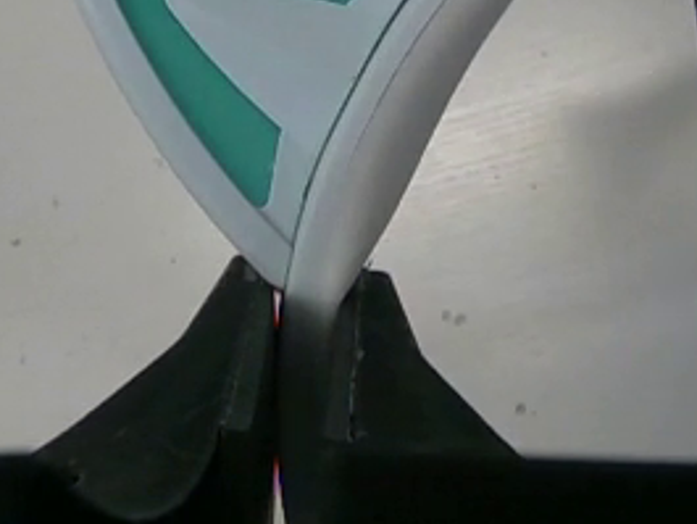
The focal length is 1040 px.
Need depth of pixel (x=650, y=377) from the camera. A rough figure will do. Don't use digits.
Fourteen inches.
Need depth of pixel (x=345, y=90) from the camera. A rough figure will do. Don't use digits.
Five inches.
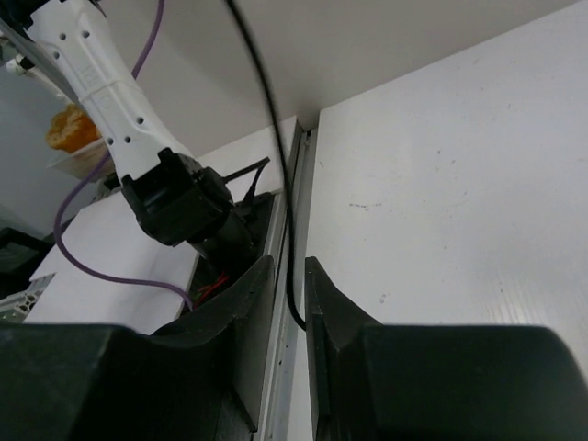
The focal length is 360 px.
Need depth of pixel (x=565, y=277) from the camera. A rough figure will do. Don't use digits.
Ten inches.
Need depth of pixel (x=347, y=61) from the camera. A rough figure will do. Don't use digits.
Twenty-two inches.
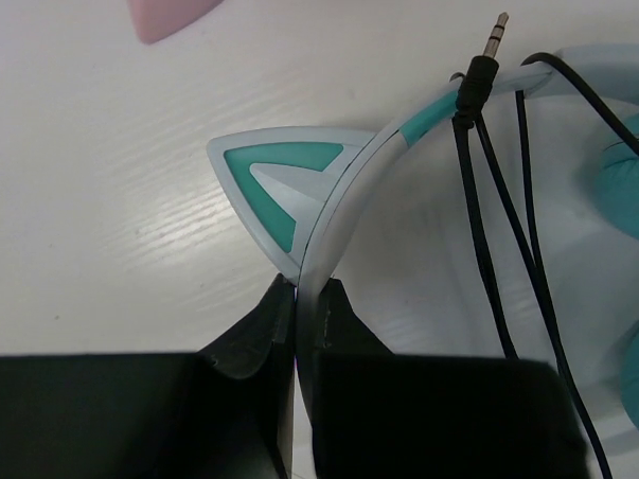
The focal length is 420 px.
Need depth of pixel (x=252, y=63) from the camera. A rough figure will do. Don't use digits.
Seven inches.
Need depth of pixel (x=561, y=126) from the camera. A rough figure will do. Don't use digits.
Seven inches.
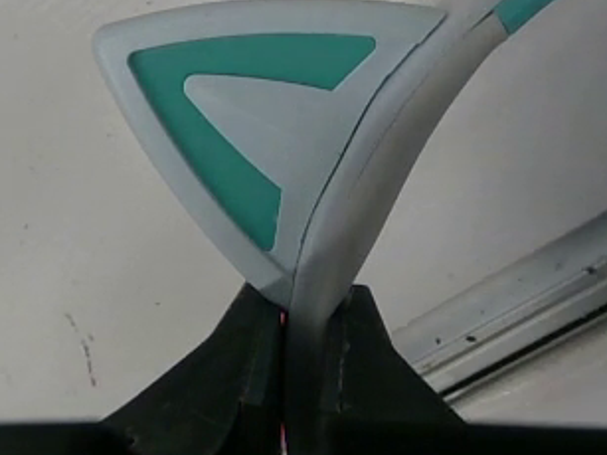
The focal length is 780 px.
Need depth of pixel (x=6, y=305) from the camera. A rough figure will do. Don't use digits.
Fifteen inches.
Need depth of pixel (x=354, y=408) from the camera. A rough figure will do. Don't use digits.
Three inches.
